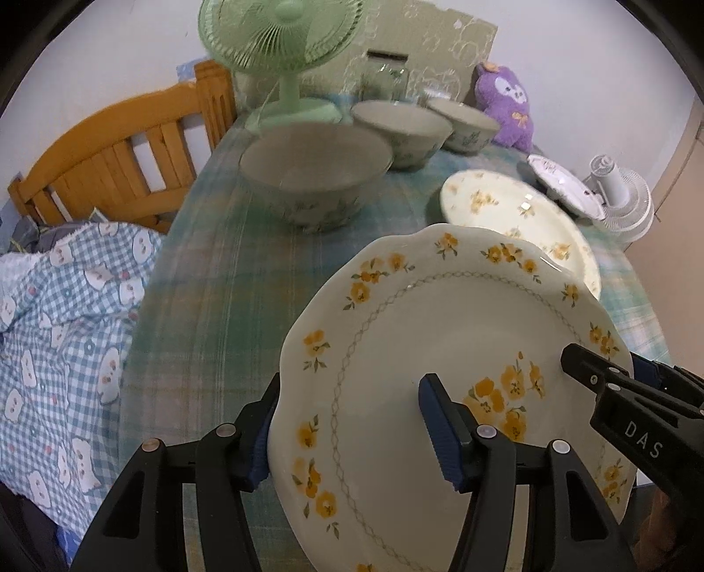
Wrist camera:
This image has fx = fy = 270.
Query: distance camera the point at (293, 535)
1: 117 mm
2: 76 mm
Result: 1: 117 mm
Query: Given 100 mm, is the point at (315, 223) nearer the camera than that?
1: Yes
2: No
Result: 2: No
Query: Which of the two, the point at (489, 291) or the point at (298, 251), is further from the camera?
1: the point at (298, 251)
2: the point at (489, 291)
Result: 1: the point at (298, 251)
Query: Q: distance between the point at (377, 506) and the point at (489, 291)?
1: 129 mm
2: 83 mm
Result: 1: 129 mm
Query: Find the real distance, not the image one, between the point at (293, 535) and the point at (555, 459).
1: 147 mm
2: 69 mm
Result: 1: 147 mm
